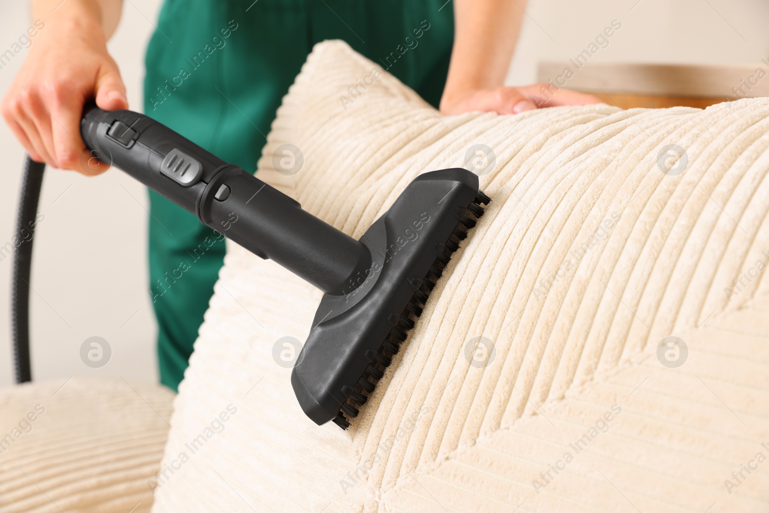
Question: From the vacuum cleaner nozzle @ (x=311, y=250), how far is the black plastic handle @ (x=225, y=198)? (Unit: m) Tell me briefly.
Answer: roughly 0.09 m

Question: Can you tell how far the black plastic handle is from the camera? (Unit: m) Tell me briefly.
Answer: About 0.64 m from the camera.

Question: please estimate depth for the black bristle @ (x=409, y=308)
(Unit: m) Tell me briefly.
Answer: 0.59 m or so.

